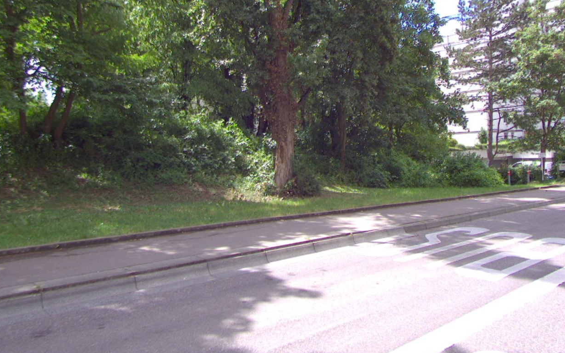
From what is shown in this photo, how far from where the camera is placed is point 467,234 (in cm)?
873

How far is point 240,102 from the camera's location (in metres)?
21.6

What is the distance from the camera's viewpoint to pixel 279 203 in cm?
1111

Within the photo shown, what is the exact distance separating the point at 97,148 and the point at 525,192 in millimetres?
14410

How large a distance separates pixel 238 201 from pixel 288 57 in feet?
13.4

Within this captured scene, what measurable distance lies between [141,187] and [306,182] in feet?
15.5

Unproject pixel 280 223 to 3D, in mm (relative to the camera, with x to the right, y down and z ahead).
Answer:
(-59, 849, 8766)

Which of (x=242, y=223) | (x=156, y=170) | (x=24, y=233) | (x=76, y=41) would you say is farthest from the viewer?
(x=156, y=170)

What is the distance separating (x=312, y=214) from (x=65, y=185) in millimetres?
6351

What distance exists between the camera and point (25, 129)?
12623 mm

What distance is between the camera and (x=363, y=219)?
9.55m

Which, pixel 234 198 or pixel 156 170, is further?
pixel 156 170

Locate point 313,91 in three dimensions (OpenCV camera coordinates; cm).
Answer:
(100, -273, 1500)

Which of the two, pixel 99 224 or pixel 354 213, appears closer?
pixel 99 224

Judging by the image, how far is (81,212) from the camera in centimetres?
961

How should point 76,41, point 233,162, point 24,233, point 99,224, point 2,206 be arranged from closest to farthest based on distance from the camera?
point 24,233 → point 99,224 → point 2,206 → point 76,41 → point 233,162

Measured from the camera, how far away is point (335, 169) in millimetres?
18978

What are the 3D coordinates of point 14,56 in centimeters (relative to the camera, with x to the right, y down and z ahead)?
(-719, -309, 1170)

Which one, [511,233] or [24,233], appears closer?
[24,233]

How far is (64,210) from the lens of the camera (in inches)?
379

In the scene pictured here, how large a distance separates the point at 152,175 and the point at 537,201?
11118mm

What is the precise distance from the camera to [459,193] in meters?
14.9

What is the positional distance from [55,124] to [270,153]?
712 centimetres
